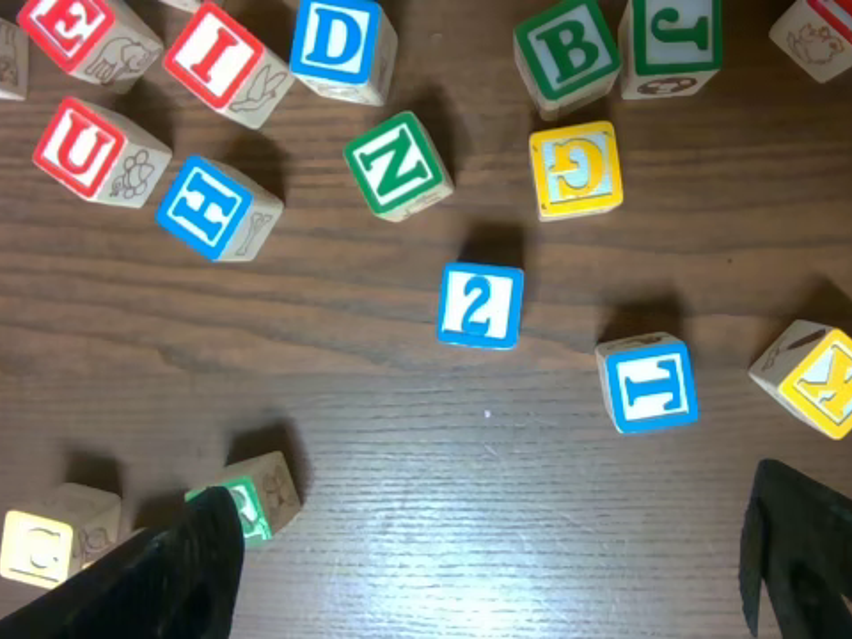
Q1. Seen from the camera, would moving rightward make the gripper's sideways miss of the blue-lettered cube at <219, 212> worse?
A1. yes

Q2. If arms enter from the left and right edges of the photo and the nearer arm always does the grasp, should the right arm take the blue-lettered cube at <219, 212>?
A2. no

